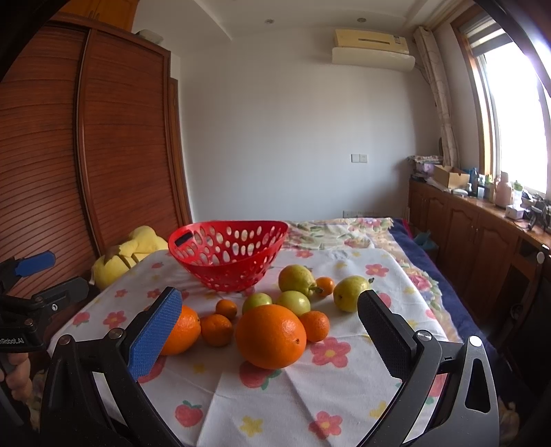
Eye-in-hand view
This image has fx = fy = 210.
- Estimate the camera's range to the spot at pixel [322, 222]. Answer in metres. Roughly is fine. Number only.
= 1.4
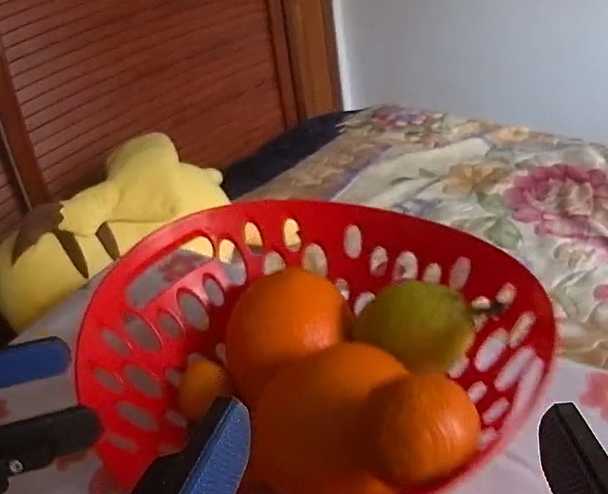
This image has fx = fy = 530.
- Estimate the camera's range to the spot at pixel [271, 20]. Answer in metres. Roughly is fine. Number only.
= 1.2
